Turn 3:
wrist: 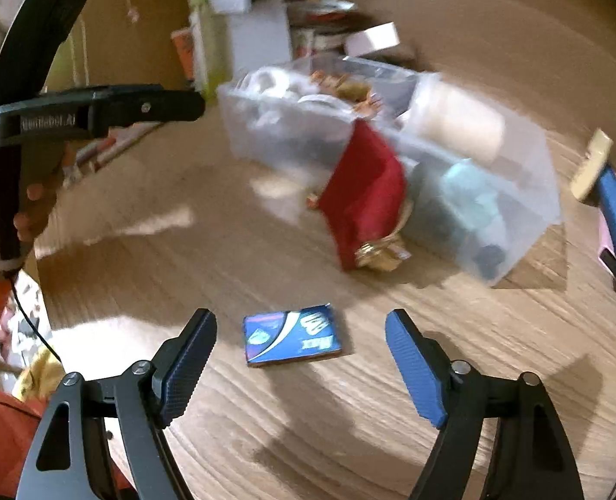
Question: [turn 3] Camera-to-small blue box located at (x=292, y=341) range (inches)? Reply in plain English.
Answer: As far as I can tell, the small blue box located at (x=292, y=341) is 5.1 inches from the camera.

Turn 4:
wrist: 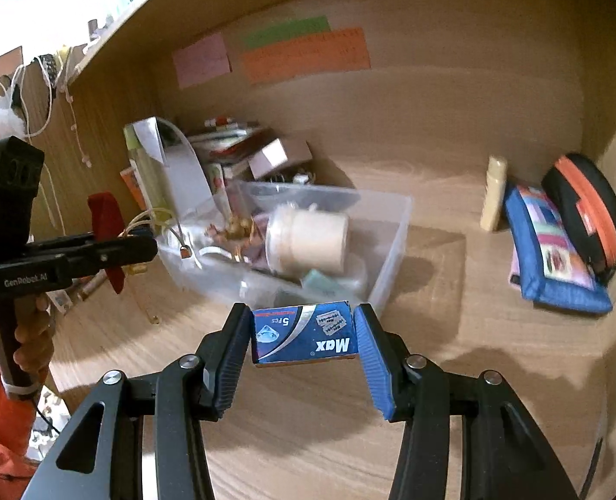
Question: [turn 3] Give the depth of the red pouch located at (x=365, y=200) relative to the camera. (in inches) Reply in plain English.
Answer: The distance between the lens and the red pouch located at (x=365, y=200) is 5.1 inches.

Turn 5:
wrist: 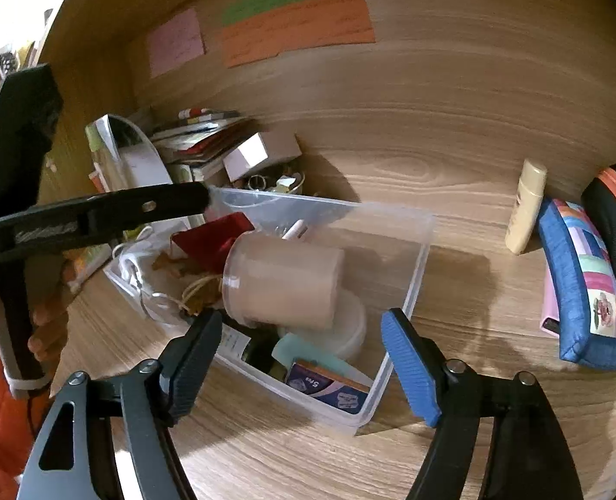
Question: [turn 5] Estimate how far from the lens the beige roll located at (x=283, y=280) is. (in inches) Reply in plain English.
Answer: The beige roll located at (x=283, y=280) has a depth from the camera of 5.9 inches.

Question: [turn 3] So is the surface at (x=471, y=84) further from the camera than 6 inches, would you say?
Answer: Yes.

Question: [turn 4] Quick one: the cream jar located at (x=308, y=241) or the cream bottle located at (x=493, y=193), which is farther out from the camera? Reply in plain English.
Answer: Comparing how far the cream bottle located at (x=493, y=193) and the cream jar located at (x=308, y=241) are from the camera, the farther is the cream bottle.

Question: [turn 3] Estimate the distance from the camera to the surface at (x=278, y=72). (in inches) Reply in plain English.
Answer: Along the camera's viewing axis, the surface at (x=278, y=72) is 6.5 inches out.

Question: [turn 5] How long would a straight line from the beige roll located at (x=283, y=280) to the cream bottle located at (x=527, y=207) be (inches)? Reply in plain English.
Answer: The estimated distance from the cream bottle located at (x=527, y=207) to the beige roll located at (x=283, y=280) is 9.5 inches.

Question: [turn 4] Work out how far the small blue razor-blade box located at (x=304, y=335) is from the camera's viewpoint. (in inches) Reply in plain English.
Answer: The photo places the small blue razor-blade box located at (x=304, y=335) at a depth of 4.5 inches.

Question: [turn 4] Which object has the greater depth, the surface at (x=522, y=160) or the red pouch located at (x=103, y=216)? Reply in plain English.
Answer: For the surface at (x=522, y=160) versus the red pouch located at (x=103, y=216), the deeper object is the surface at (x=522, y=160).

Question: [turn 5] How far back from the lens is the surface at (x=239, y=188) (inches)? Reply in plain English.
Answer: The scene depth at the surface at (x=239, y=188) is 12.5 inches.

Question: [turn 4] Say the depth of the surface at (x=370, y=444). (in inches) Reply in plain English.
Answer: The surface at (x=370, y=444) lies at roughly 5.9 inches from the camera.

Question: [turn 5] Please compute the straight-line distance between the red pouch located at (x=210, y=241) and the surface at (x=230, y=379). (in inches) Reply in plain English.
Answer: The vector from the red pouch located at (x=210, y=241) to the surface at (x=230, y=379) has a length of 4.5 inches.

